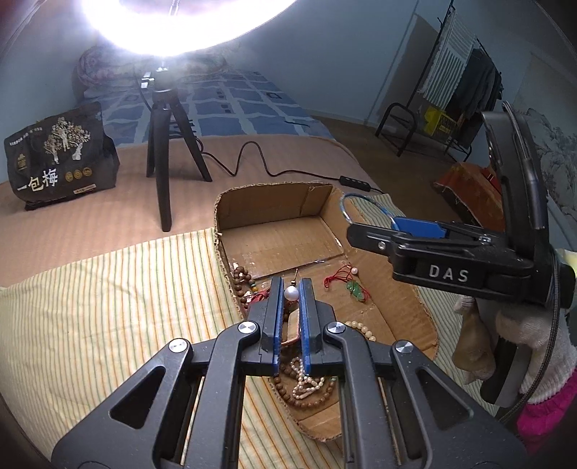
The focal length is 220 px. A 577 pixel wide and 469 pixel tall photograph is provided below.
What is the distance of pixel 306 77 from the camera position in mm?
1365

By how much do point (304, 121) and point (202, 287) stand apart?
0.61 meters

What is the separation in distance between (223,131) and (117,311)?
44.5 centimetres

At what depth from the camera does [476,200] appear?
1.08 metres

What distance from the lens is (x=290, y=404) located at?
0.15 meters

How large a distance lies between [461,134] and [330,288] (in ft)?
8.24

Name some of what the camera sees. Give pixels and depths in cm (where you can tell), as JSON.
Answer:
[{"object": "dark printed bag", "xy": [58, 154]}, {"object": "striped yellow cloth", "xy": [108, 306], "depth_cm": 16.9}, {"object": "clothes rack", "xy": [465, 90]}]

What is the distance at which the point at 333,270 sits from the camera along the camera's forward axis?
0.28m

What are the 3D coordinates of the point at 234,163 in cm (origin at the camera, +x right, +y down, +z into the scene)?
(-10.0, -11.7, 38.7)

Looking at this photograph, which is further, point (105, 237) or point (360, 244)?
point (105, 237)

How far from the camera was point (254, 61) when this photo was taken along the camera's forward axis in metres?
1.15

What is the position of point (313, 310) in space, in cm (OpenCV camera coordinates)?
(1.1, 3.7, 9.5)

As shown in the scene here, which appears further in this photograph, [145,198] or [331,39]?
[331,39]

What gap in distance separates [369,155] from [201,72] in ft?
3.77

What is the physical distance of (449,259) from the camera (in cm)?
8.5

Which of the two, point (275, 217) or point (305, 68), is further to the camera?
point (305, 68)

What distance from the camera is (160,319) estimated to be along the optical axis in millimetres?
184

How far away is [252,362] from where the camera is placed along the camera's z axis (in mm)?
67
